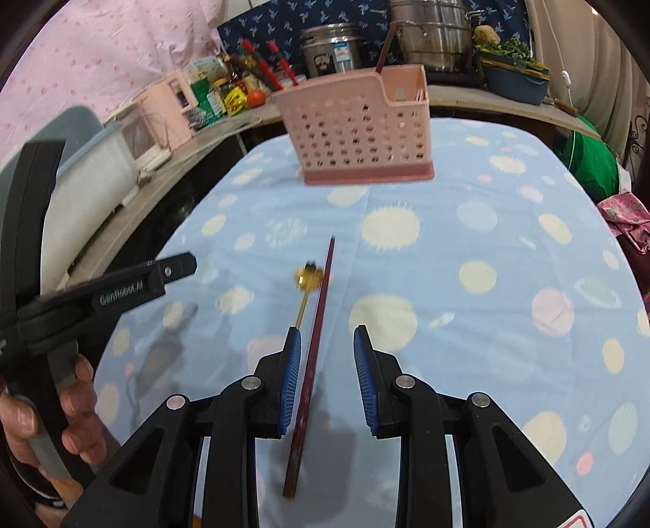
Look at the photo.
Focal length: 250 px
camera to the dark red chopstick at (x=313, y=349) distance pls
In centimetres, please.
19.1 cm

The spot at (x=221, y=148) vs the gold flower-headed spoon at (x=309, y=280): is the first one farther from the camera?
yes

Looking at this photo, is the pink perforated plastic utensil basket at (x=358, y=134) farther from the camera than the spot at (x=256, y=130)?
no

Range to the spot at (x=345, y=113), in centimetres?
25.1 cm

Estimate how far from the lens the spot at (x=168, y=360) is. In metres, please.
0.216 m

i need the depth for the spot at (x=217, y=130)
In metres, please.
0.566 m

